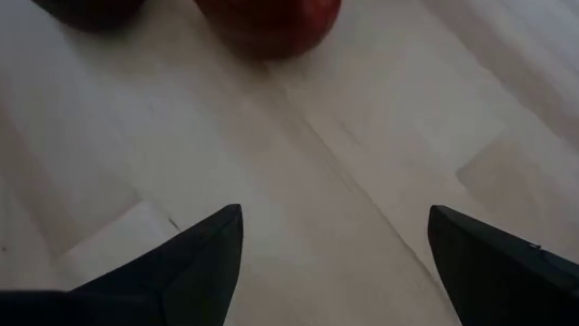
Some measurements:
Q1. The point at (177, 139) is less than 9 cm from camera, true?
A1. nope

